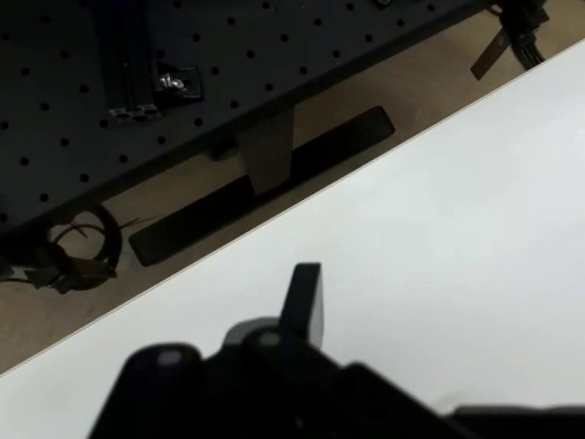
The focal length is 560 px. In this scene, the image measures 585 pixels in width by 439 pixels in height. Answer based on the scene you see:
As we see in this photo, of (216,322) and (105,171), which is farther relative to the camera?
(216,322)

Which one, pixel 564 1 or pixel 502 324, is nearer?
pixel 502 324

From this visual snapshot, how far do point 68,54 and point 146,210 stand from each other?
81.8 cm

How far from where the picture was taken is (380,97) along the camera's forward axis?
1.300 metres

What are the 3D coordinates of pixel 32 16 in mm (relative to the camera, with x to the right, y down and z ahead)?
(-189, -150, 448)

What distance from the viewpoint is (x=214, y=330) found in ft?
1.568

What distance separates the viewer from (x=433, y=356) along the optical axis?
1.564 ft

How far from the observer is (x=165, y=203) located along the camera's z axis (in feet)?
4.102

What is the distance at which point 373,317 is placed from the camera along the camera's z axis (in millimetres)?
480

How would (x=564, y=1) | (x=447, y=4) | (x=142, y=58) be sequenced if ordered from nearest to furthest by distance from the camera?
(x=142, y=58), (x=447, y=4), (x=564, y=1)

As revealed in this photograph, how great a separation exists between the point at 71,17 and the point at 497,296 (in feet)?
1.348

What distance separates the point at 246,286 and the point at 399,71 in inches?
38.22

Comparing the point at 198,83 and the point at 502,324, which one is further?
the point at 502,324

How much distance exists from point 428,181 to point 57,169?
0.970 feet

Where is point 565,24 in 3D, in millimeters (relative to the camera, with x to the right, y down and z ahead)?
(673, -483, 1318)

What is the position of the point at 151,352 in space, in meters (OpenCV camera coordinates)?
(-0.026, 0.025, 0.112)

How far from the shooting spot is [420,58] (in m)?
1.322

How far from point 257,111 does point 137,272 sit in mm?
874

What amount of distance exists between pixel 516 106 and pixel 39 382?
1.538ft

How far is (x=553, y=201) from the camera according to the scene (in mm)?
496

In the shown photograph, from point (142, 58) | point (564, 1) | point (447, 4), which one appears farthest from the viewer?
point (564, 1)

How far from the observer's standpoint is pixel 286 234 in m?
0.489

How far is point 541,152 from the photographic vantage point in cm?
50.2
